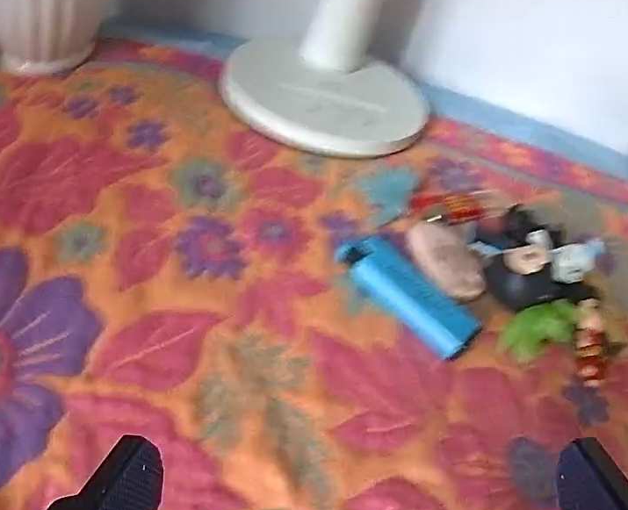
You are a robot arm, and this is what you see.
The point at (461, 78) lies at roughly 20.0 inches from the camera.
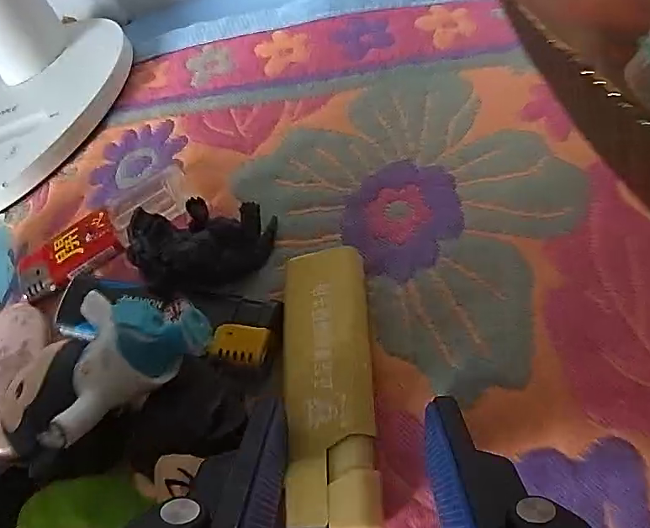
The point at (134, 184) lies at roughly 7.8 inches from the camera.
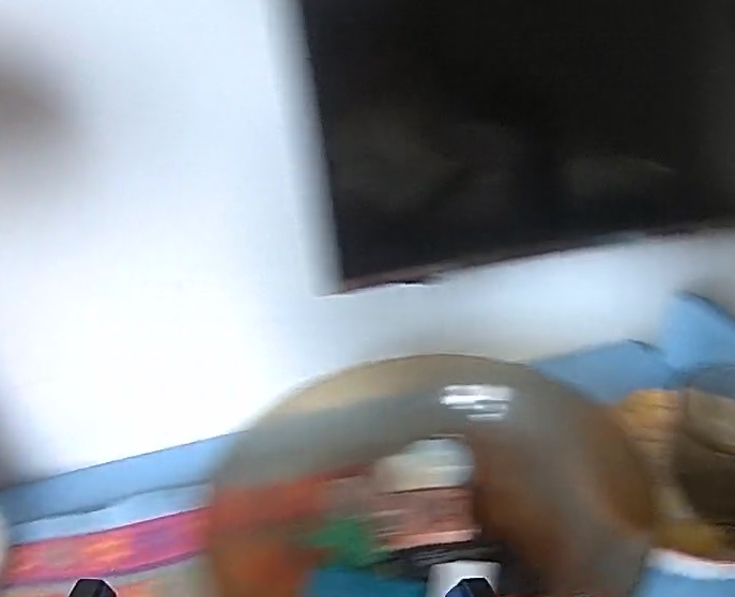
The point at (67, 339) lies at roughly 18.6 inches from the camera.
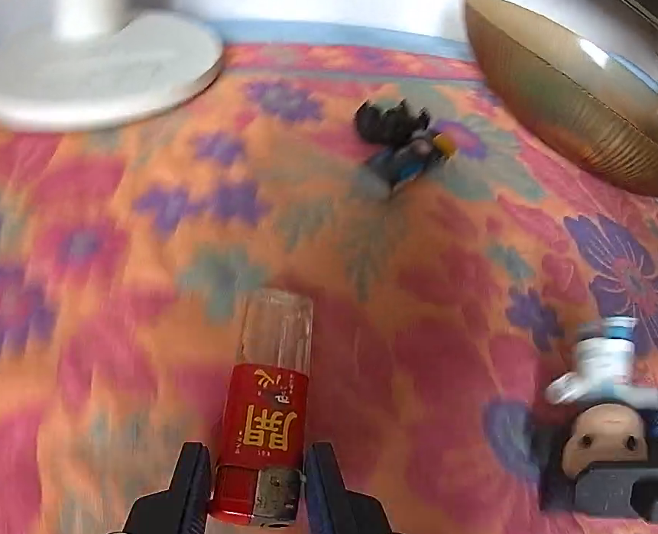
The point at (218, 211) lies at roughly 7.5 inches from the camera.
